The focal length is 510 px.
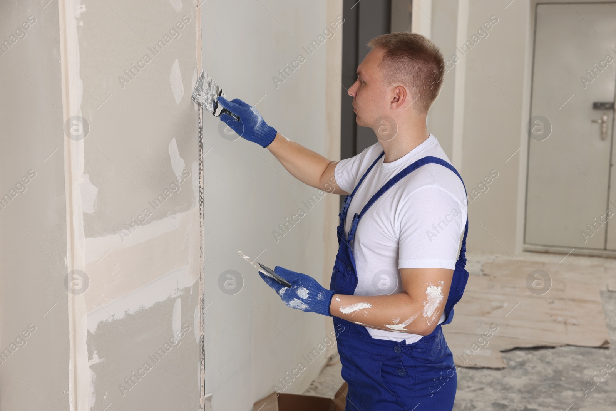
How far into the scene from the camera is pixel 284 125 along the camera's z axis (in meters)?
2.16

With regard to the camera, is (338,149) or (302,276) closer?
(302,276)

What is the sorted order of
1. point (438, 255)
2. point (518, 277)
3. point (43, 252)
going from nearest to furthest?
1. point (43, 252)
2. point (438, 255)
3. point (518, 277)

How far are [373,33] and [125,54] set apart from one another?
7.73ft

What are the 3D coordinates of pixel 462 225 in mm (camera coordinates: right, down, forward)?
(409, 53, 1343)

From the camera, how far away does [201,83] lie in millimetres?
1367

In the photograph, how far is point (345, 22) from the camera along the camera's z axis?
2943 millimetres

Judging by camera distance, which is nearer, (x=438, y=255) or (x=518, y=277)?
(x=438, y=255)

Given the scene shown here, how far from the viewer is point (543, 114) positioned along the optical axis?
17.2ft

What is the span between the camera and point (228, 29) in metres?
1.64

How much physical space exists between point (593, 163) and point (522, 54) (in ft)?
4.52

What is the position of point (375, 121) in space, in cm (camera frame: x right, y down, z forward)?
(19, -24, 146)

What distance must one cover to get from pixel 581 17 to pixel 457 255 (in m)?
4.66

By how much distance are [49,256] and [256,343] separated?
1.15 metres

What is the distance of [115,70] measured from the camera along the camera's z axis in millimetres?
1053

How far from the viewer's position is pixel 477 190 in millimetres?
5141

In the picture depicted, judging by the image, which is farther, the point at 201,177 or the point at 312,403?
the point at 312,403

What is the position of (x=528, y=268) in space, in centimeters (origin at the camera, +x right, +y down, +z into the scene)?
(209, 60, 484)

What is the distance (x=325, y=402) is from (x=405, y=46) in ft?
4.77

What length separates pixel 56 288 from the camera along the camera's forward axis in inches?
40.1

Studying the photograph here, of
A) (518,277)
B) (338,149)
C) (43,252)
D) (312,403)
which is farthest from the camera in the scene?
(518,277)

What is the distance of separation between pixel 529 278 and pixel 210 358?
3.72 m

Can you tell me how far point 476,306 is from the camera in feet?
12.7
